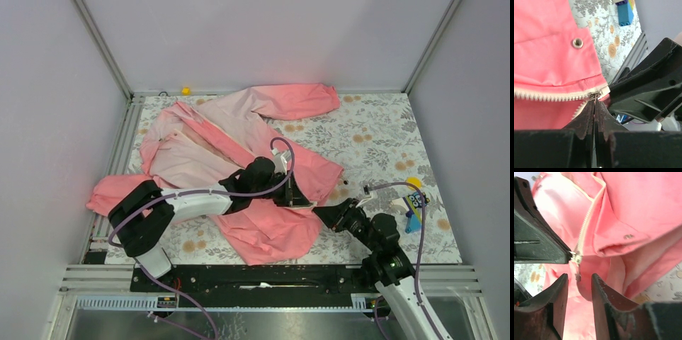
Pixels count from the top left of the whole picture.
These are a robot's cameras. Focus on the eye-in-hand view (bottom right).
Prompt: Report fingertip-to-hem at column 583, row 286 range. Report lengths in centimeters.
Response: 2 cm.

